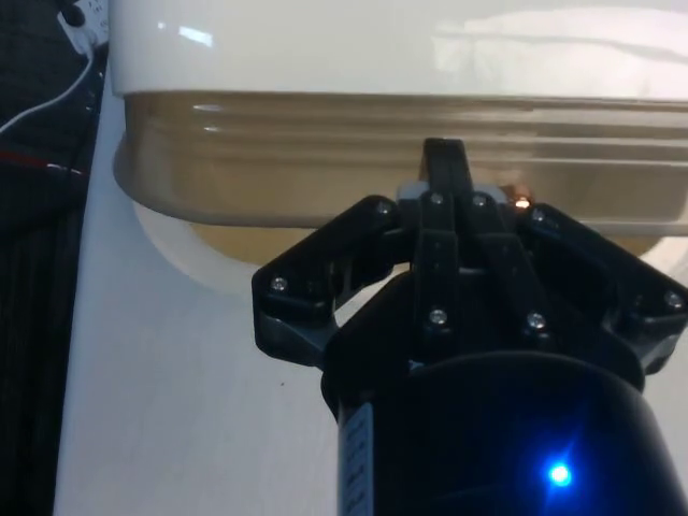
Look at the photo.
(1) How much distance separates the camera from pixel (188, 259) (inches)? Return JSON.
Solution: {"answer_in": 15.1}
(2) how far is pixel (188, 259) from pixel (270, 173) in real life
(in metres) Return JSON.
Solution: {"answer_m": 0.131}
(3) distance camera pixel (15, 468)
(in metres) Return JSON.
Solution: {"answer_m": 1.395}
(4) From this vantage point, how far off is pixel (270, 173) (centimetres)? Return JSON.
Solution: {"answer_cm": 27.2}
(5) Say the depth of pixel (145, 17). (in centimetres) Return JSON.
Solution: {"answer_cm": 24.7}
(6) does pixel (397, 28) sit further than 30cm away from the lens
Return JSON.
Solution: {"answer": false}
